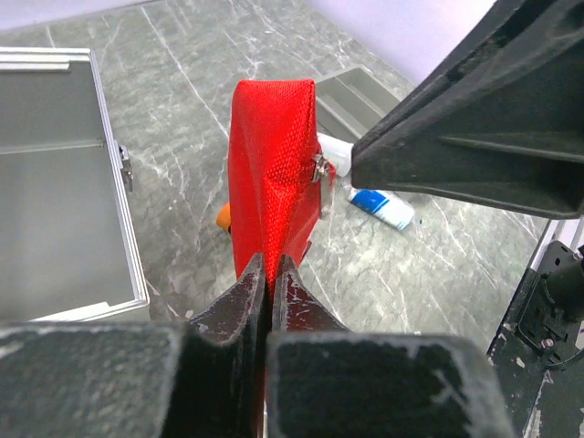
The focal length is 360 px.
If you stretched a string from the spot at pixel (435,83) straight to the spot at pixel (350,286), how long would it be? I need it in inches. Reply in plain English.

Somewhere around 11.8 inches.

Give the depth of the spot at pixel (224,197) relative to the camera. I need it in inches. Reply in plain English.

That's 16.5 inches.

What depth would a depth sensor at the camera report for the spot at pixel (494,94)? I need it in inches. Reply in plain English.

Looks like 4.3 inches.

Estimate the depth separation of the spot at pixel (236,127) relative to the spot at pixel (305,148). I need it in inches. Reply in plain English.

Depth difference is 0.8 inches.

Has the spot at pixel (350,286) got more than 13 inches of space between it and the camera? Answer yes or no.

Yes

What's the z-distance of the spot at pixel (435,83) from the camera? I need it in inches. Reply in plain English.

I'd say 5.0 inches.

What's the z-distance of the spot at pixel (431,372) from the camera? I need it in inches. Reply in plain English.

Approximately 1.3 inches.

